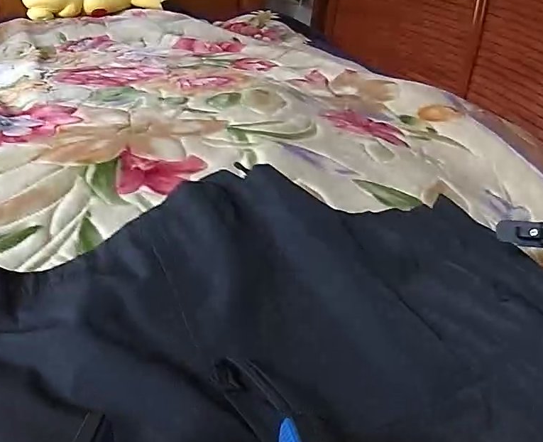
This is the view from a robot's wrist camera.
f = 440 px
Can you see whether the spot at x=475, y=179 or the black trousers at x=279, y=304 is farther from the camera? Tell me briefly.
Probably the spot at x=475, y=179.
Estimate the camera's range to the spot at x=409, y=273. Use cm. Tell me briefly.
The spot at x=409, y=273 sits about 26.9 cm away.
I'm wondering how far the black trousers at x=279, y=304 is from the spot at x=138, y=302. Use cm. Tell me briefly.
My estimate is 7.1 cm.
